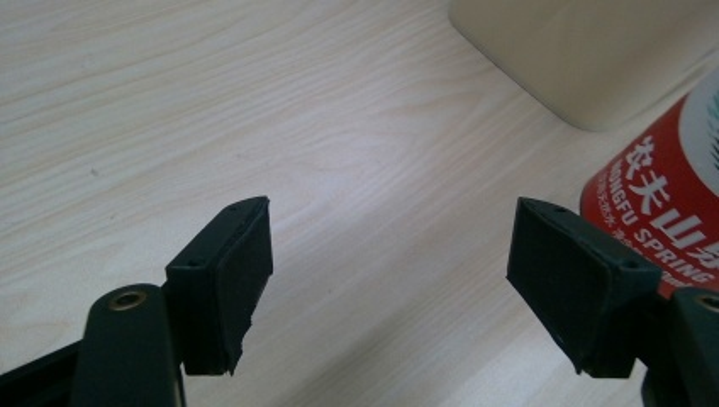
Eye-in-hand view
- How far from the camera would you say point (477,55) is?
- I'd estimate 0.245 m.
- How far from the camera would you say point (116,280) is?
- I'd estimate 0.156 m.
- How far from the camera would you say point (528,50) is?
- I'd estimate 0.219 m.
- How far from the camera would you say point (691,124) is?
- I'd estimate 0.108 m.
